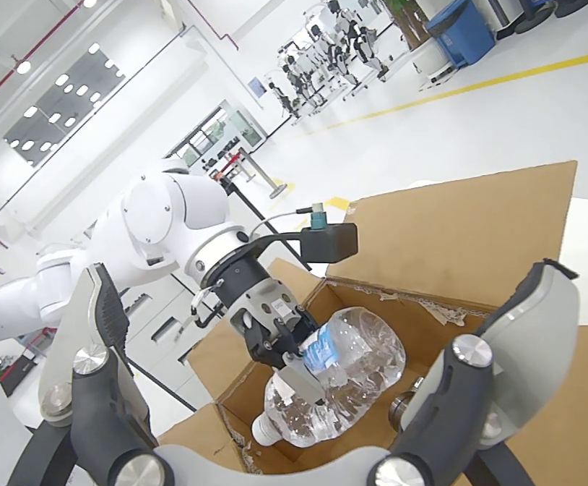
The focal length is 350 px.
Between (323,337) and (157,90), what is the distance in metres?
6.176

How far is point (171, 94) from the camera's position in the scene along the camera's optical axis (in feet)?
18.234

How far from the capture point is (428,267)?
34.6 centimetres

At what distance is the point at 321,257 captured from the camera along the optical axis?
0.323m

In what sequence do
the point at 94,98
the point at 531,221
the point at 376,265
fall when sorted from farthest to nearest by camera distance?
the point at 94,98 → the point at 376,265 → the point at 531,221

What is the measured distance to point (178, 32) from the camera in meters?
5.390

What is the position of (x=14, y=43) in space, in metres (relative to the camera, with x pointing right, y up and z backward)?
(-4.000, 2.830, -4.636)

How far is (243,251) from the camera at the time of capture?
367 mm

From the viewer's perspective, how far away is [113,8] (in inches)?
202.62

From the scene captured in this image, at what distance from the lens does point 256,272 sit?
1.213ft

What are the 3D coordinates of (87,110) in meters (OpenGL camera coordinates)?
(-3.316, 2.099, -5.463)

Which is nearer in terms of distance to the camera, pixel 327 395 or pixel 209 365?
pixel 327 395

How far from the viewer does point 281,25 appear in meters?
5.634

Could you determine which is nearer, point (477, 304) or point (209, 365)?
point (477, 304)

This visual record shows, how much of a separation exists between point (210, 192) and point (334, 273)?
0.669ft

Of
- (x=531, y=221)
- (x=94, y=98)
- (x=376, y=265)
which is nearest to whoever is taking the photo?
(x=531, y=221)

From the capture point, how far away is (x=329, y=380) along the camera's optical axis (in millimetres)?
316

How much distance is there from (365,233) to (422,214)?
99 millimetres

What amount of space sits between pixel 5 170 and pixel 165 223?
22.559 feet

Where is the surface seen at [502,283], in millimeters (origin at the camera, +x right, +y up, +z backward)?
(157, -31, -269)

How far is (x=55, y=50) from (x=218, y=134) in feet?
9.224

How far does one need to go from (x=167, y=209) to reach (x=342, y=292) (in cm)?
26.5
